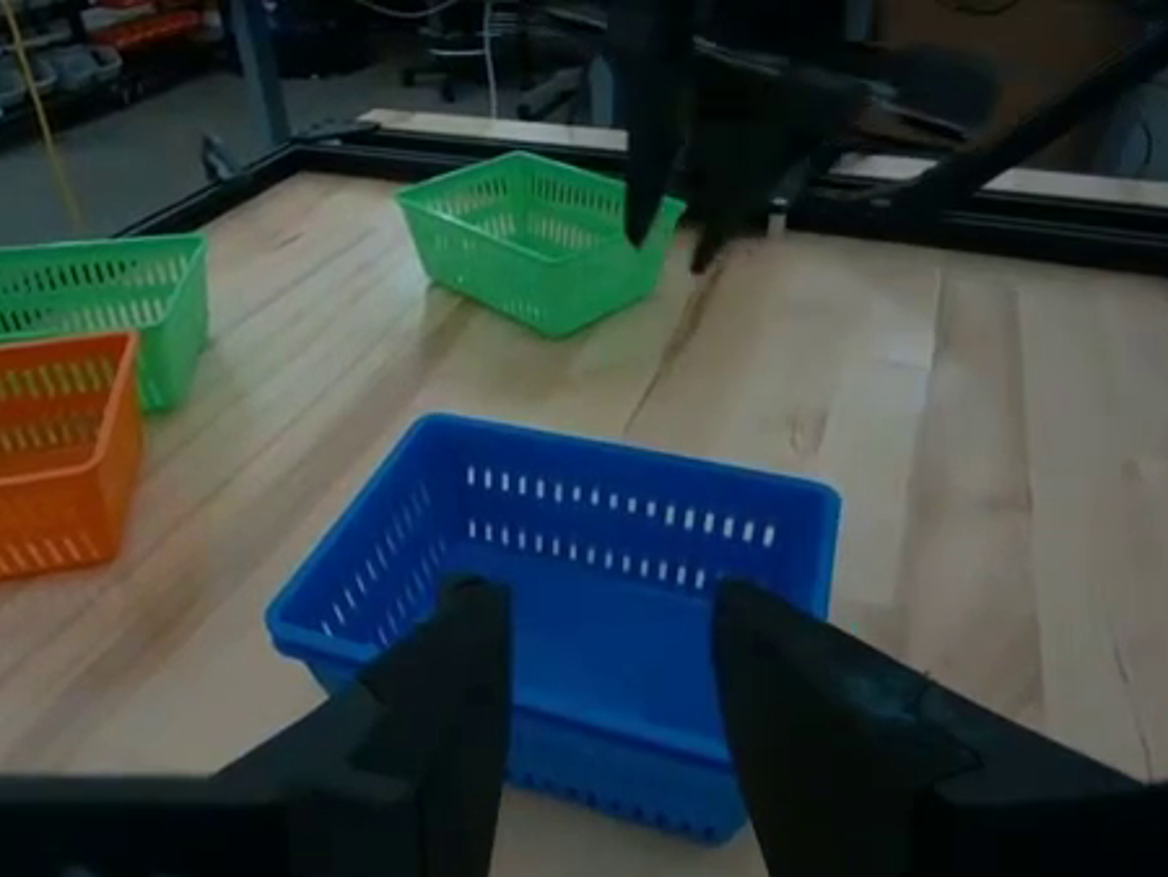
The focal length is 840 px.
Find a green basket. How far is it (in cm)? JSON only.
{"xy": [559, 263], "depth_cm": 47.6}
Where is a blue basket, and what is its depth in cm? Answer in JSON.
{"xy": [611, 528], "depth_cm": 32.4}
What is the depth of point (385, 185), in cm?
73.0
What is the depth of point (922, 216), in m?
0.607
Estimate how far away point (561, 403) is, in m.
0.455
